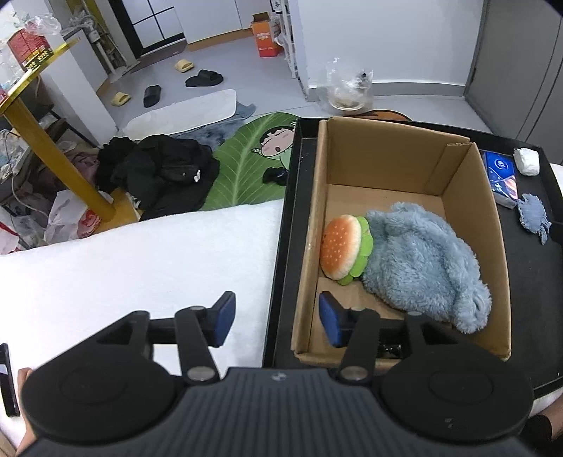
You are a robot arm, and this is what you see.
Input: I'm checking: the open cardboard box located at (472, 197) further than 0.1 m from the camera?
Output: yes
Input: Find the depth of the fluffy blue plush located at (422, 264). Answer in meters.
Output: around 0.161 m
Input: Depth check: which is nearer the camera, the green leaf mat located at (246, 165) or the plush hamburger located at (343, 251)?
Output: the plush hamburger
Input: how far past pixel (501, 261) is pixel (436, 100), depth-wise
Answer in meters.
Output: around 0.867 m
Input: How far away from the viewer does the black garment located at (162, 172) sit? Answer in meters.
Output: around 0.803 m
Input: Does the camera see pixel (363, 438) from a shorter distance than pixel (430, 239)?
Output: yes
